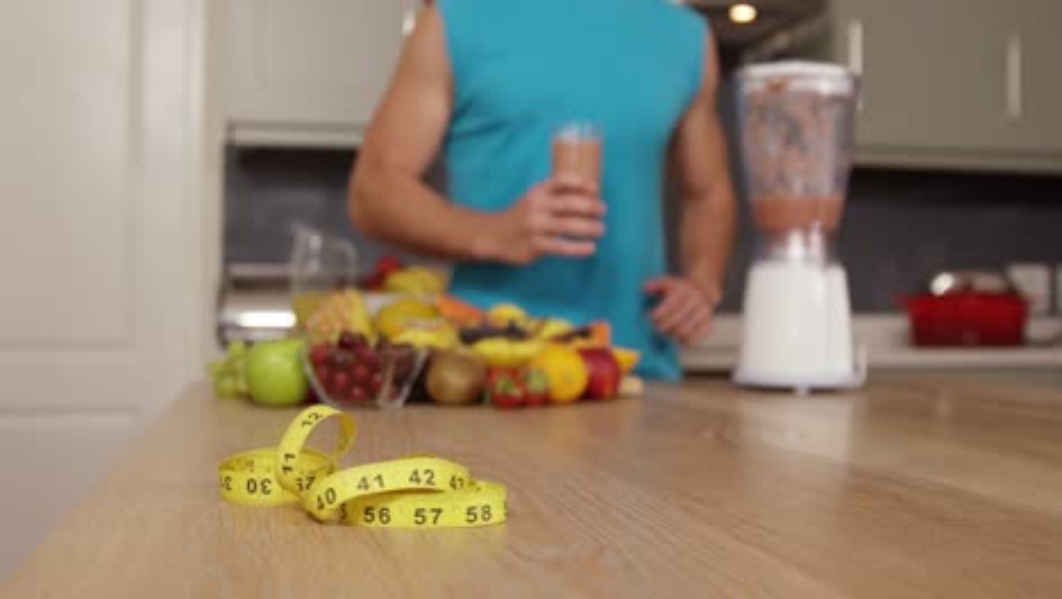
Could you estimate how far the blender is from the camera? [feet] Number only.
8
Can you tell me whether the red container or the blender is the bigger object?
blender
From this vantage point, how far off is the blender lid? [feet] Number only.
8
